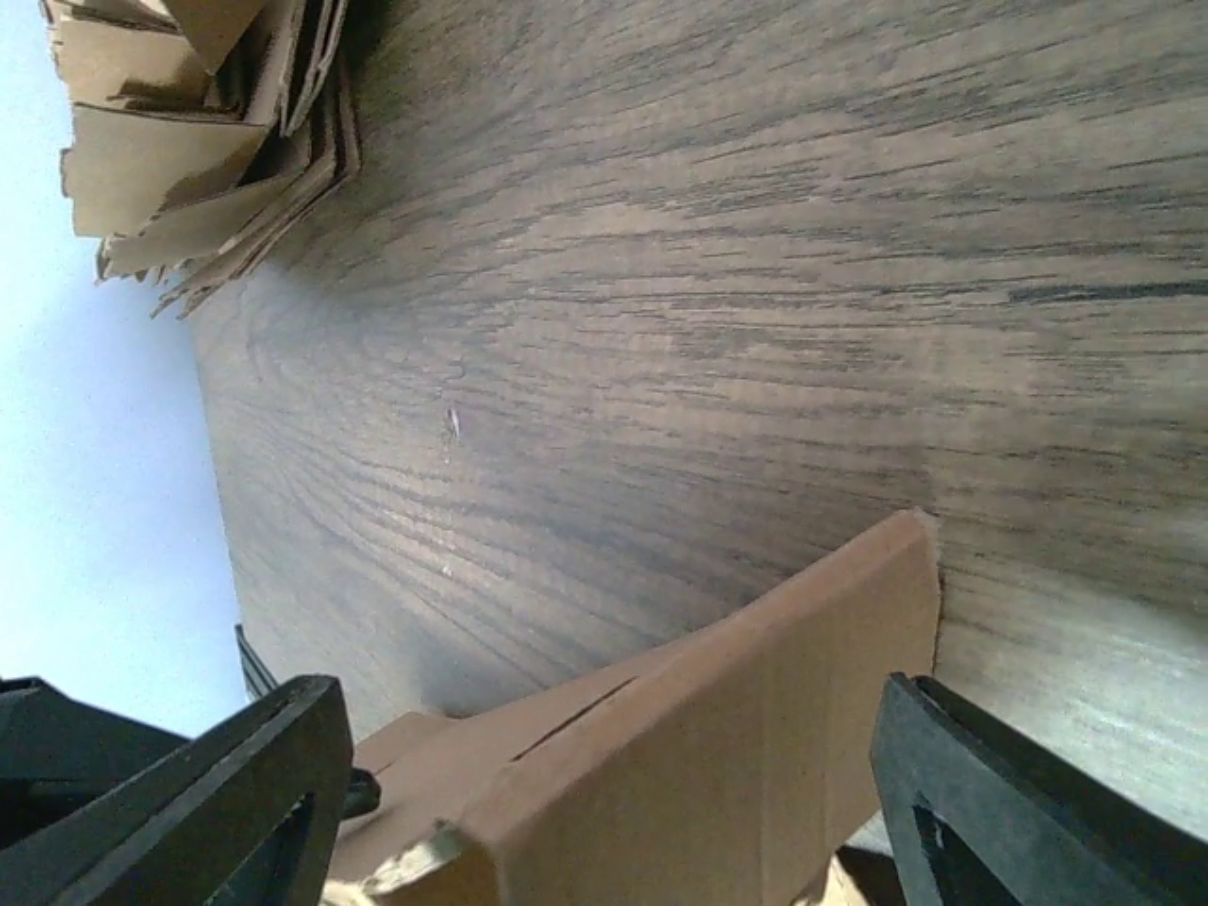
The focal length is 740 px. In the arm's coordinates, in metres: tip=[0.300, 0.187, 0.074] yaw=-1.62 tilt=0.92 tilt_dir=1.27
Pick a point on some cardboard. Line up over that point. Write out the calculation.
Cardboard: at (699, 772)
Where the gripper would land: (612, 718)
Error right in the picture ≈ 0.005 m
Error up in the picture ≈ -0.010 m
Picture right, in the arm's axes = (cos(yaw), sin(yaw)) = (cos(-1.62), sin(-1.62)) = (-0.049, -0.999)
Picture up, in the arm's axes = (-sin(yaw), cos(yaw)) = (0.999, -0.049)
Move = error right × picture right + error up × picture up = 0.005 × (-0.049, -0.999) + (-0.010) × (0.999, -0.049) = (-0.010, -0.005) m
New position = tip + move = (0.300, 0.187) + (-0.010, -0.005) = (0.290, 0.182) m
Length of the move = √((-0.010)² + (-0.005)²) = 0.011 m
Lined up before the move (within 0.02 m)? 0.011 < 0.02, so yes
